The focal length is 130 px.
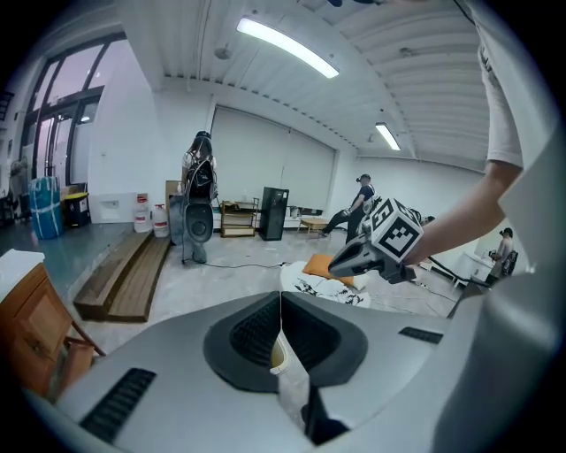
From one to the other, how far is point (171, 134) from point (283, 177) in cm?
256.4

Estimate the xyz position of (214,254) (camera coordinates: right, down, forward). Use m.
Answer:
(-1.027, 0.382, 1.878)

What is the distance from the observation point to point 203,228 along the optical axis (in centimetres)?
141.5

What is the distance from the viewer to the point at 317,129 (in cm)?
305.5

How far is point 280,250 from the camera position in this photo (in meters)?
2.404

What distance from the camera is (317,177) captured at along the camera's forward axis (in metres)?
3.790

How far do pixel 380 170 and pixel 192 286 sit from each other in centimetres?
557.7

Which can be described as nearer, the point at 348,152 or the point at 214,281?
the point at 214,281

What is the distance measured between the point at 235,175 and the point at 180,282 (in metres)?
2.240

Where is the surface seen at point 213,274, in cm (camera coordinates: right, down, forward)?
(-82.0, 54.4, 144.7)

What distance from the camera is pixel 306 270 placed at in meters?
1.428

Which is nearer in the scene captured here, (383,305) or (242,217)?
(383,305)

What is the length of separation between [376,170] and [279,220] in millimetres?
3939

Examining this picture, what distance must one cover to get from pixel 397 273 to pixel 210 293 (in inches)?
57.45

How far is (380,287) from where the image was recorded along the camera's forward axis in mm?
1640

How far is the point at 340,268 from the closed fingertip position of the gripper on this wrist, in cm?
19.0

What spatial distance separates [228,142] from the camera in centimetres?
233.1

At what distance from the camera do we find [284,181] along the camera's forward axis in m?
3.268

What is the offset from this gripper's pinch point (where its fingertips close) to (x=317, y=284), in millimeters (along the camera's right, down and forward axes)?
(328, 481, 1104)

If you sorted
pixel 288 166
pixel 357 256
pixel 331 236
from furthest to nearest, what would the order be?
1. pixel 331 236
2. pixel 288 166
3. pixel 357 256

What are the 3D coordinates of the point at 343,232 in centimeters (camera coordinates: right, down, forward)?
(225.5, 11.2, 465.3)

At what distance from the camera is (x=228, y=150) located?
2.393 metres

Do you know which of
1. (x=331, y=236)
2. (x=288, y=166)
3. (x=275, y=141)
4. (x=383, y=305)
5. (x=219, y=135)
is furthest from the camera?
(x=331, y=236)

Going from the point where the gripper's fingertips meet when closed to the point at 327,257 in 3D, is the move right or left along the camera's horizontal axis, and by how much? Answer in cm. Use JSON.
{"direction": "right", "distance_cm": 54.8}

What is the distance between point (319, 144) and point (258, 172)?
2114 millimetres

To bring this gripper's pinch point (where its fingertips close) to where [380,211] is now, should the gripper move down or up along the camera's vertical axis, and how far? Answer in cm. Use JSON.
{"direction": "up", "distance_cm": 8.5}

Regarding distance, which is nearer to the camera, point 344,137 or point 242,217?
point 242,217
